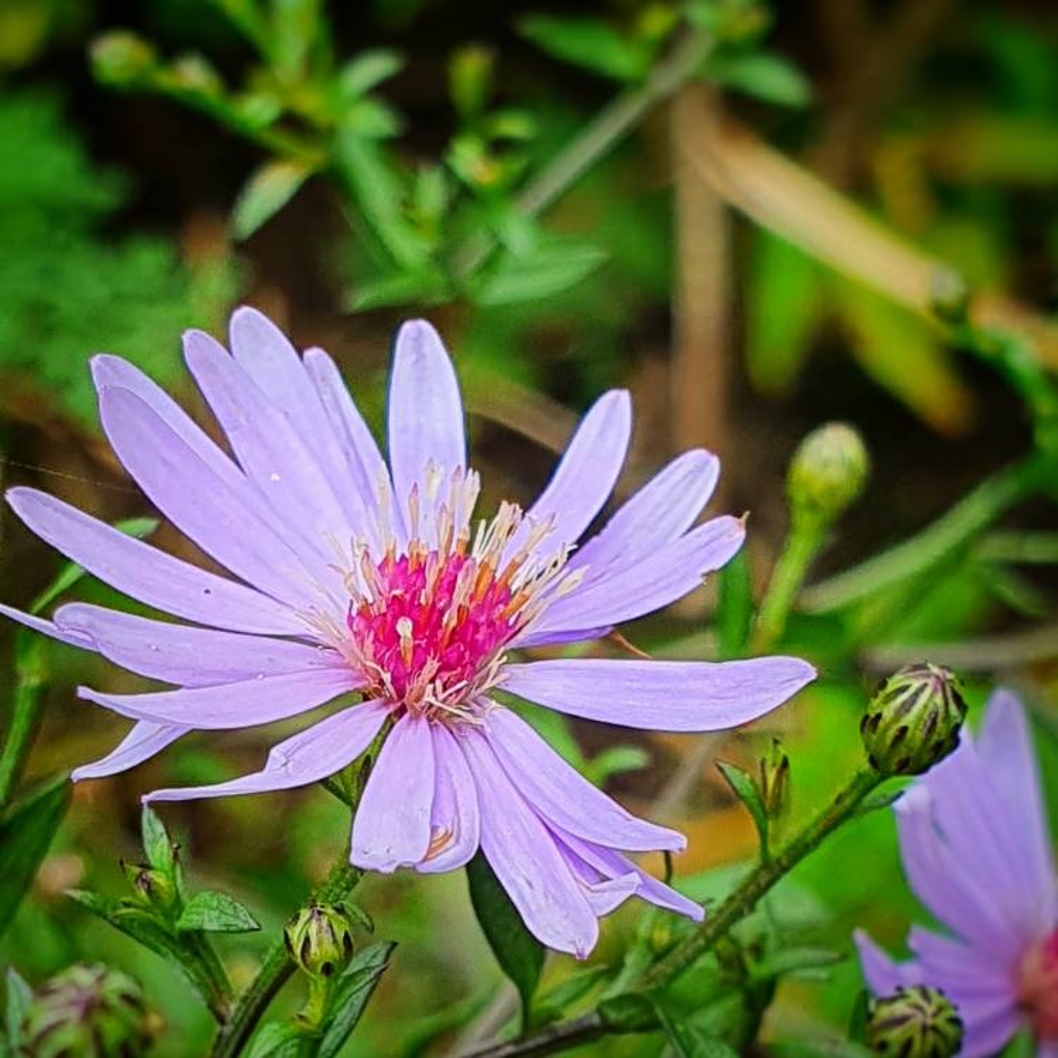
For this image, determine the depth of the light purple petal near x=662, y=689. I need it in m.
0.089 meters
Please tell me the depth of the point at x=199, y=504 as seen from the camera. I need it in m.
0.091 meters
How far away from the viewer does the flower center disc near x=449, y=605 sit? I need it in m.
0.096 meters
Which is nearer in depth, the point at x=422, y=272 or the green leaf near x=505, y=931?
the green leaf near x=505, y=931
Compute the depth of the hairy stem near x=762, y=882 in camera coordinates. I need it in m.
0.089 meters
